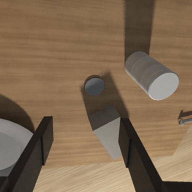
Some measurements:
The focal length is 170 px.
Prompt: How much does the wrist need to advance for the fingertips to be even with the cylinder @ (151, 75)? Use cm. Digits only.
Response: 6.6

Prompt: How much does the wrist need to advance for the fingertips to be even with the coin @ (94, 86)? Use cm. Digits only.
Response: 11.3

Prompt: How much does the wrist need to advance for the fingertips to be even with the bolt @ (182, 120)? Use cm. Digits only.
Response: 16.0

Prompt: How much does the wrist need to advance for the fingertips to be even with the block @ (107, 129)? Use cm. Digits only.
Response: 10.5

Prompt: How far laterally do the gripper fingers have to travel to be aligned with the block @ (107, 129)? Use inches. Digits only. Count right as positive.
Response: 1.0

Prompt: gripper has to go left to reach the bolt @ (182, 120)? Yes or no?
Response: no

